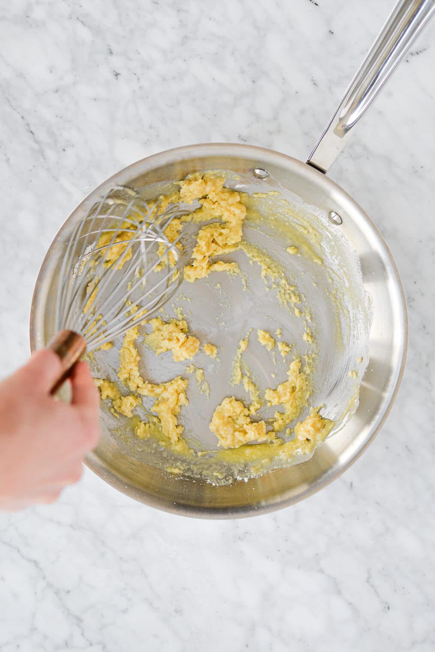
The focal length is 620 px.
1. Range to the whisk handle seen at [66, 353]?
339 millimeters
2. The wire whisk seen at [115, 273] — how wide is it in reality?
82 millimeters
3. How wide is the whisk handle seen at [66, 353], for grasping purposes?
19 millimeters
